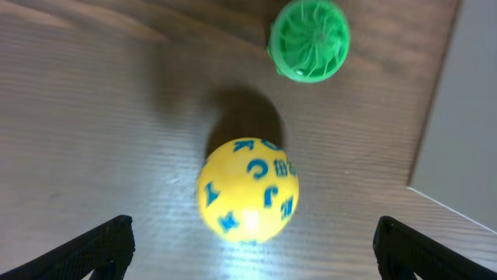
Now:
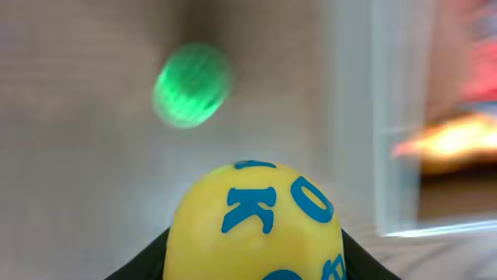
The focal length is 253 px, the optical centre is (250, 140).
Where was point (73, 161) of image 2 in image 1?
[142, 100]
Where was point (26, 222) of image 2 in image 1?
[71, 162]
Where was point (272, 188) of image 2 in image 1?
moved
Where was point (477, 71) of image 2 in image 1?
out of view
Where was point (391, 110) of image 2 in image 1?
out of view
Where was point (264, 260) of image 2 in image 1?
moved
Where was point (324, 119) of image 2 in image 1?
[430, 115]
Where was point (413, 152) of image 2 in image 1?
out of view
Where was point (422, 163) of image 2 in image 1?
out of view
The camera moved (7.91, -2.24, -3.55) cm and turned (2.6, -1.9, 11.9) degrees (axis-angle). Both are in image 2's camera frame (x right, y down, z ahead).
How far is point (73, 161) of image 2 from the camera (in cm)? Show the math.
Match in image 1: (142, 100)
Lens distortion: small
With the camera's turn undone = (142, 100) rotated by (-2.6, 1.9, -11.9) degrees = (148, 134)
Parallax in x = 148 - 73 = 75 px
Pixels from centre = 148 - 250 = -102 px
Depth = (focal length * move right - pixels from centre * move ahead) / parallax = (253 * 7.91 - (-102) * (-3.55)) / 75 = (2001.23 - 362.1) / 75 = 1639.13 / 75 = 21.9 cm
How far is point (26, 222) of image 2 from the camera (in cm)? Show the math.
Match in image 1: (71, 162)
Lens distortion: small
With the camera's turn undone = (71, 162) rotated by (-2.6, 1.9, -11.9) degrees = (91, 208)
Parallax in x = 91 - 26 = 65 px
Pixels from centre = 91 - 250 = -159 px
Depth = (focal length * move right - pixels from centre * move ahead) / parallax = (253 * 7.91 - (-159) * (-3.55)) / 65 = (2001.23 - 564.45) / 65 = 1436.78 / 65 = 22.1 cm
